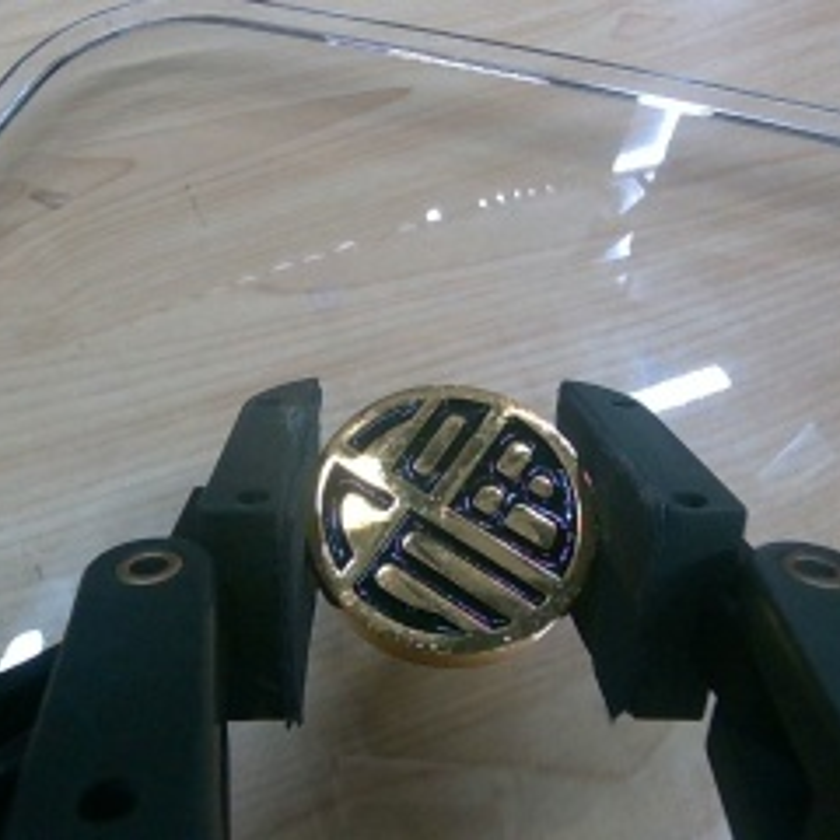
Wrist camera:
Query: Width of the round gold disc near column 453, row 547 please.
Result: 0.031 metres.
